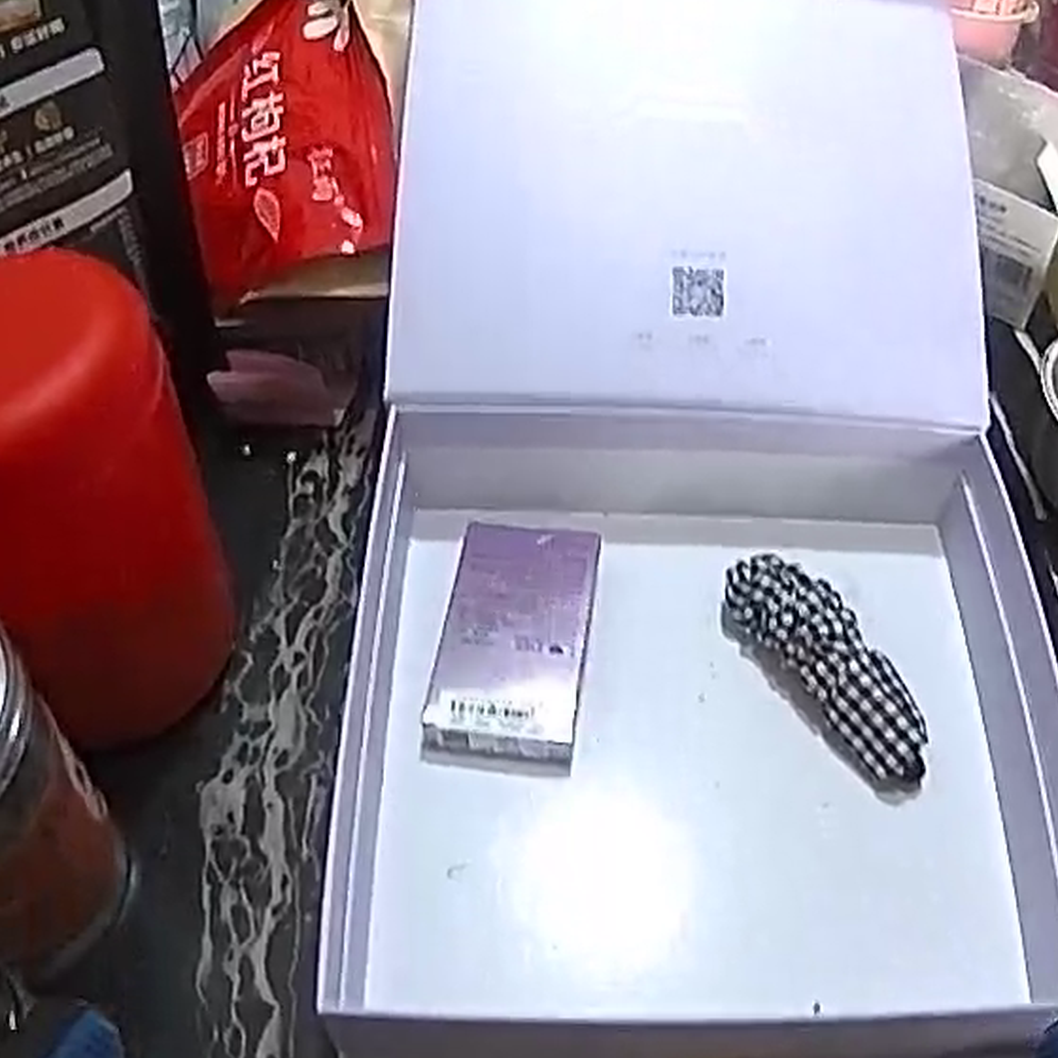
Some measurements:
Query: Viewed in portrait after an anticlockwise quarter-turn, does the red canister near (44,499) lie toward the bottom or top?
Result: bottom
Query: Which side of the red canister near (44,499) needs a block so the small purple packet near (511,641) can't slide sideways into it, left or right, from the camera's view?
Result: right
Query: In image coordinates where x increases rightward, what sign, positive or negative, does the horizontal displacement from the black-and-white checkered hair clip near (822,673) to the small purple packet near (511,641) have?
Result: negative
Query: If you index the photo as a matrix with rows counted from the top, does the black-and-white checkered hair clip near (822,673) sit in a later row than the red canister near (44,499)?
Result: yes
Query: To centre the black-and-white checkered hair clip near (822,673) by trimming the frame, which side should I trim, right or left?
Result: left
